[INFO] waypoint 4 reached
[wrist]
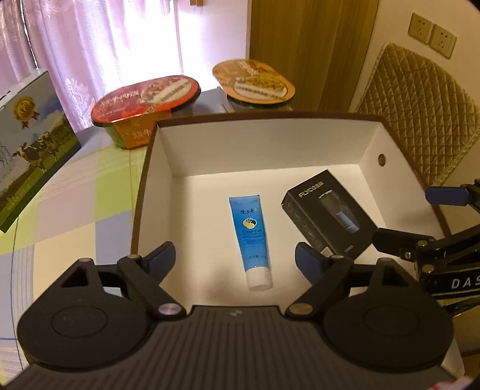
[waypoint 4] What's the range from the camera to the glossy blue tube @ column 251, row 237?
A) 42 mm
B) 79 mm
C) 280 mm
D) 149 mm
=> C
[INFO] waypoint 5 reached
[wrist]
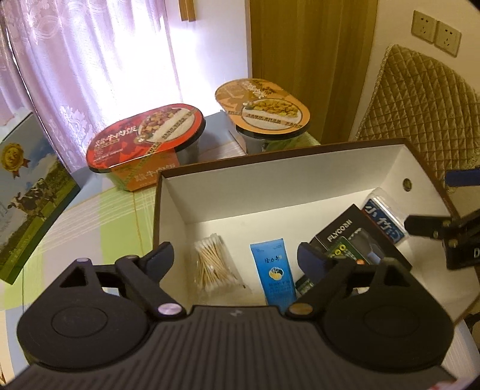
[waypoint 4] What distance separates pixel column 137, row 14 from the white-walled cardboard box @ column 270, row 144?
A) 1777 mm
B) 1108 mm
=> B
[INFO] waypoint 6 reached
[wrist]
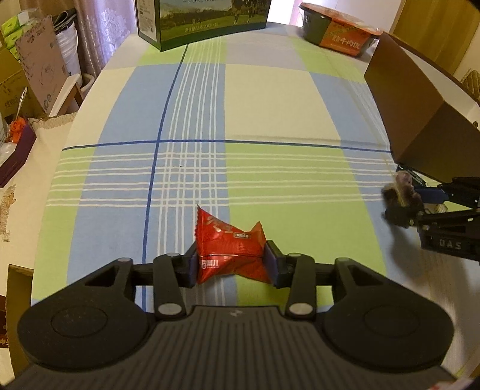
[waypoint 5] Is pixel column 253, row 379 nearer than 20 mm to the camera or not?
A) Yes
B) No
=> B
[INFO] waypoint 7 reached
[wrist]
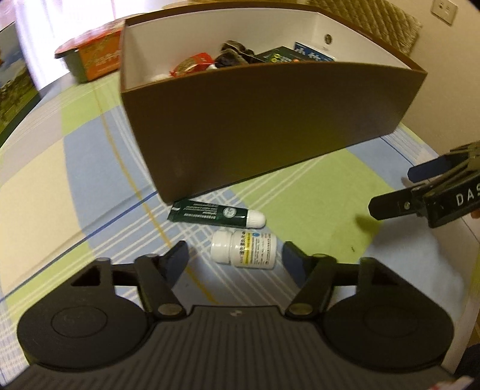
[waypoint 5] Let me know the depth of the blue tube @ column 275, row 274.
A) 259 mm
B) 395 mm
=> A
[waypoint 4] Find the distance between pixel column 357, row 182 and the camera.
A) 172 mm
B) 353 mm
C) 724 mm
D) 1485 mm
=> B
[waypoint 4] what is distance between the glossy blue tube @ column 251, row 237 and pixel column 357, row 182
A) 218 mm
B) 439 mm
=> A
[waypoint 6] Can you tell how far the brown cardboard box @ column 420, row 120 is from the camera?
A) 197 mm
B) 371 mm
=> A
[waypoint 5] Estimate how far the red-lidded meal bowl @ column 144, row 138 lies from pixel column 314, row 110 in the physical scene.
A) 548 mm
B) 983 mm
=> A
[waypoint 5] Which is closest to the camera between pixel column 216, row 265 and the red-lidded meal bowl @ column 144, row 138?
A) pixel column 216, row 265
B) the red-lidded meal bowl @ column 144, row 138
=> A
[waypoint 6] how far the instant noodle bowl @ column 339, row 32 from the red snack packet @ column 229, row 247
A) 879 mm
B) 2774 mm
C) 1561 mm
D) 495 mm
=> D
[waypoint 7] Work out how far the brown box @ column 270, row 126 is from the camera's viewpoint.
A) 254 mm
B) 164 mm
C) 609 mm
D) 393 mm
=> B
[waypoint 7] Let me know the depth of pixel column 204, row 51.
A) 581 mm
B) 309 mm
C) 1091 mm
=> B
